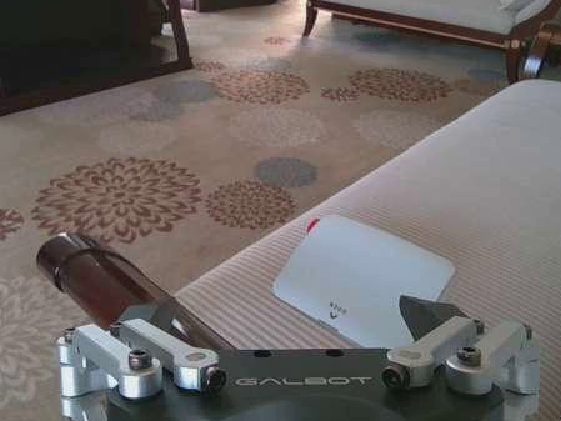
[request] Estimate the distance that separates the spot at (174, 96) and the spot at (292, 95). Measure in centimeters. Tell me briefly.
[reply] The spot at (174, 96) and the spot at (292, 95) are 60.5 centimeters apart.
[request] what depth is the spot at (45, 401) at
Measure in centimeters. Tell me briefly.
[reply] The camera sees the spot at (45, 401) at a depth of 100.0 centimeters.
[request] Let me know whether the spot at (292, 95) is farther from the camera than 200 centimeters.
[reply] Yes
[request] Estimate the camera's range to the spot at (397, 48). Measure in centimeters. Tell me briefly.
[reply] Measured from the camera, the spot at (397, 48) is 338.1 centimeters away.
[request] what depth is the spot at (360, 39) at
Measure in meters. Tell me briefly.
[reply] Along the camera's viewing axis, the spot at (360, 39) is 3.548 meters out.
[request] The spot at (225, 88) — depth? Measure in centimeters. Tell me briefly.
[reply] The spot at (225, 88) is at a depth of 258.8 centimeters.
